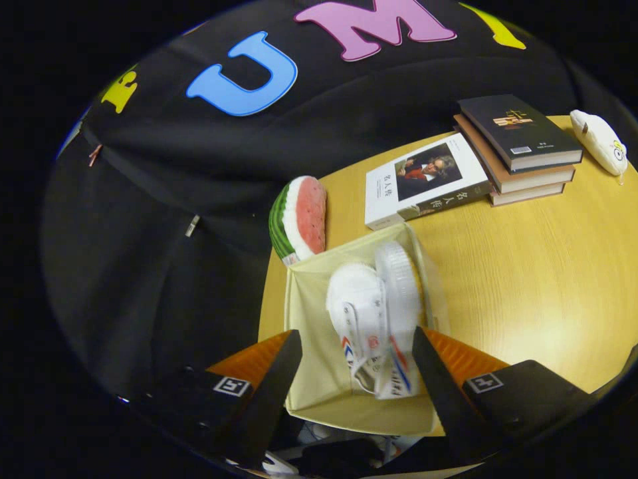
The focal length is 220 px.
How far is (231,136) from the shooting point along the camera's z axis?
65.3 cm

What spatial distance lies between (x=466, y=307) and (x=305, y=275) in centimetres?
27.2

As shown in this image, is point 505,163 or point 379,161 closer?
point 505,163

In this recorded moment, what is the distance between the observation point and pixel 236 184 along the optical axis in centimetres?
86.1

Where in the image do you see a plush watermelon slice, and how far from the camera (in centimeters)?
(299,218), 52.1 centimeters

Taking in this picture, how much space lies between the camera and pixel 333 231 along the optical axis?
57.1cm

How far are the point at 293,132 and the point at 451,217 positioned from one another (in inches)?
22.58

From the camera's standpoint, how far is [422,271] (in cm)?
19.3

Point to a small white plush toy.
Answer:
(599, 141)

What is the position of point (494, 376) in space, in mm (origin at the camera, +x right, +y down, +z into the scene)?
(72, 69, 51)

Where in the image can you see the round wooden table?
(559,266)

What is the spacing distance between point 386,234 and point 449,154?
0.288 m

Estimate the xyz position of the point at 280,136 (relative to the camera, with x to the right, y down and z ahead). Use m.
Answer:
(-0.147, -0.396, 0.660)

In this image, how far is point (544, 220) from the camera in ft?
0.744

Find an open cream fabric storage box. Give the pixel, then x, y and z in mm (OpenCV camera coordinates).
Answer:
(310, 319), at (-17, 144, 325)

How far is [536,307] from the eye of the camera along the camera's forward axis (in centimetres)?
18.8

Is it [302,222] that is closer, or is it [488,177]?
[488,177]

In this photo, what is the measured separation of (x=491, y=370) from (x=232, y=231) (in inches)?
45.40

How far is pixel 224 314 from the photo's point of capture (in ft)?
3.004

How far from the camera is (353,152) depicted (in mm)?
697

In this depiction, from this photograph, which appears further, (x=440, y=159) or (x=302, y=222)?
(x=302, y=222)

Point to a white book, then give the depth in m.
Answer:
(423,181), 0.380 m
